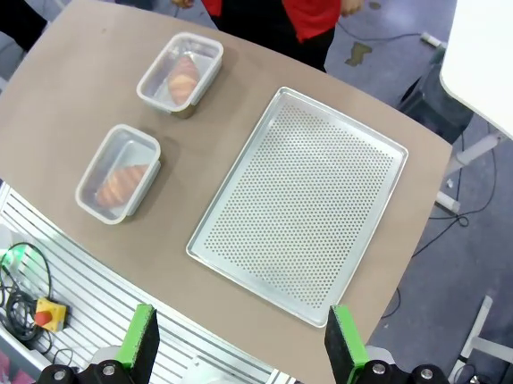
Input: What is the depth value of the perforated metal tray?
A: 0.186m
B: 1.150m
C: 0.627m
D: 0.341m
Output: C
Input: The perforated metal tray less wide than 0.77m?
A: Yes
B: No
Output: A
